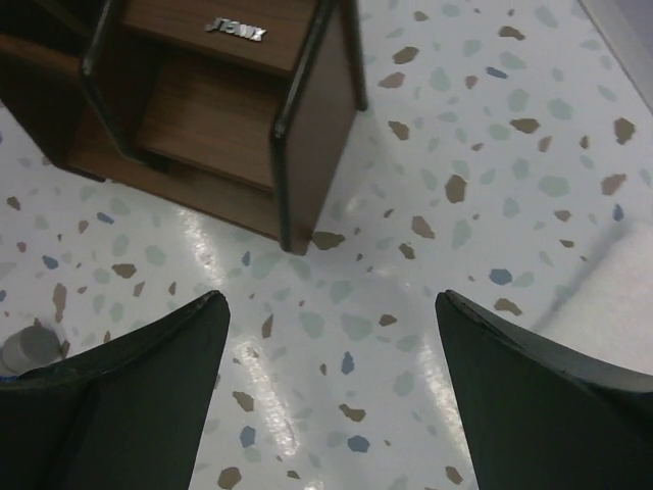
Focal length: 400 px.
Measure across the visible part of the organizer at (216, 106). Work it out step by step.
True size ≈ 21.1 cm
Edges: (23, 127), (350, 127)
Size in pixels = 350 - 23 = 327 px
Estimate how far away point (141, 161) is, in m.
0.24
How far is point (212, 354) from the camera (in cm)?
13.2
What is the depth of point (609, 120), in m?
0.29
